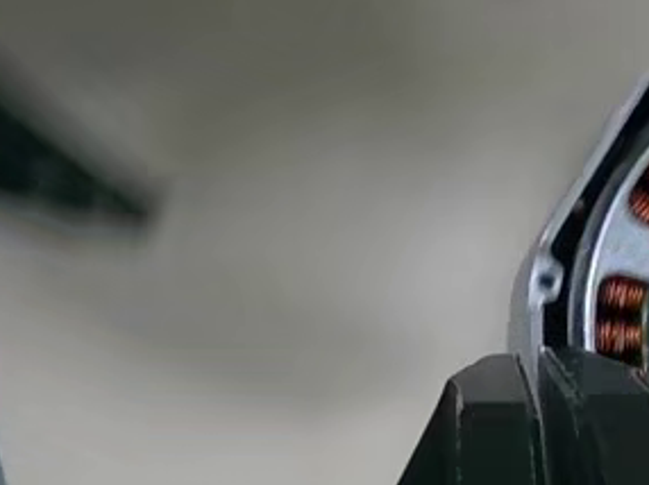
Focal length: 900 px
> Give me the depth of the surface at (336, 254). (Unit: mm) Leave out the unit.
145
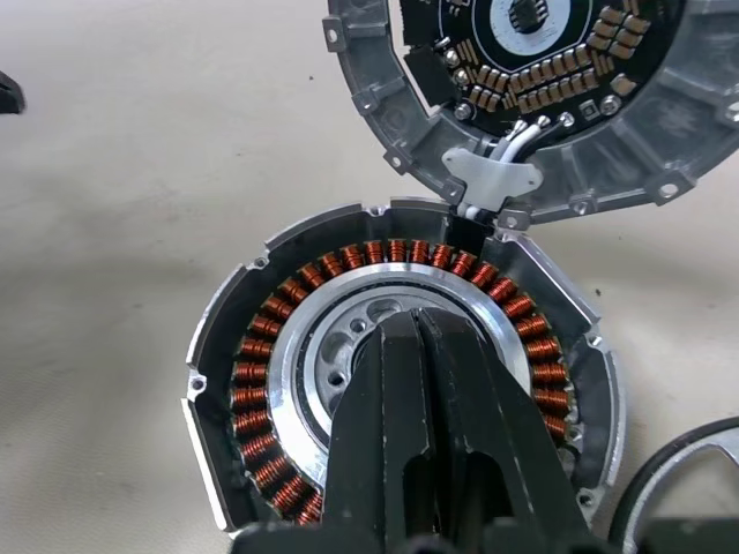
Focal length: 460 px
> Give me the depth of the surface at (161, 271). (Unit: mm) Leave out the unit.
152
